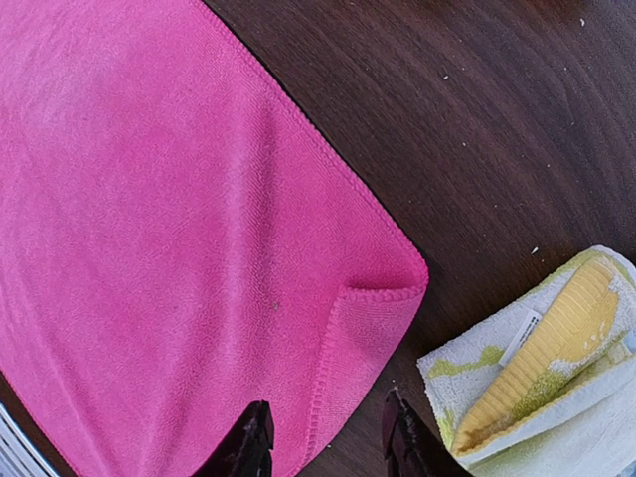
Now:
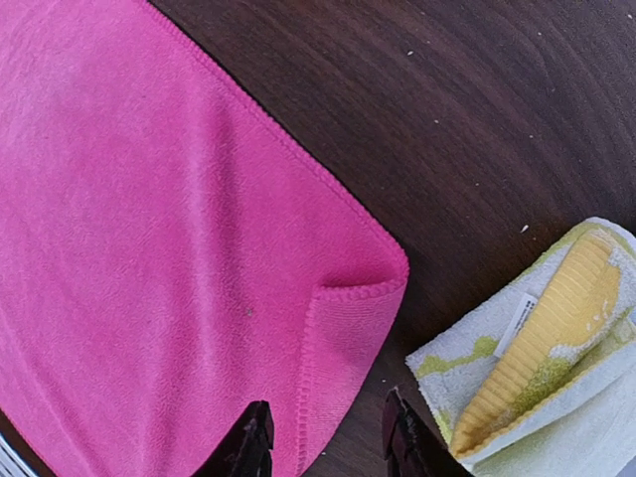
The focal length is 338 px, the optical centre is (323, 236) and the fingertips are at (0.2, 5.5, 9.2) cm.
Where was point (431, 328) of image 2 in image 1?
[442, 335]
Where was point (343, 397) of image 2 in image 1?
[355, 393]
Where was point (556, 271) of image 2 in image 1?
[560, 292]
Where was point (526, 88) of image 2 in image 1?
[547, 120]
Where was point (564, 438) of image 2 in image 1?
[555, 448]
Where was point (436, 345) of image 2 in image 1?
[446, 350]
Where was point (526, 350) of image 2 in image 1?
[528, 361]
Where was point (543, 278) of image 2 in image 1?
[548, 297]
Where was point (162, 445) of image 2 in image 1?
[173, 428]
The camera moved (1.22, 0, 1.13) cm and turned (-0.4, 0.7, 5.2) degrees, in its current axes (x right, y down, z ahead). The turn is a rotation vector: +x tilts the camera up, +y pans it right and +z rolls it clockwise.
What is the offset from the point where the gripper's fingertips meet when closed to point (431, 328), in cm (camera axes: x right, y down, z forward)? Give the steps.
Same point in image 1: (442, 335)
Lens distortion: too large to triangulate
Depth by eye ≈ 15.6 cm
Right of the camera ≈ 5.4 cm
Down from the camera ≈ 4.5 cm
Offset = (right, down, depth) − fingertips = (5.4, 4.5, 15.6) − (0.2, 5.5, 9.2) = (5.2, -1.0, 6.4) cm
Between the fingers? no
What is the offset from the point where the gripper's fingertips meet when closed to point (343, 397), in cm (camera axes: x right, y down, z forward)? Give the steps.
Same point in image 1: (355, 393)
Lens distortion: too large to triangulate
Depth by eye ≈ 15.1 cm
Right of the camera ≈ 1.0 cm
Down from the camera ≈ 7.8 cm
Offset = (right, down, depth) − fingertips = (1.0, 7.8, 15.1) − (0.2, 5.5, 9.2) = (0.8, 2.3, 5.9) cm
Between the fingers? no
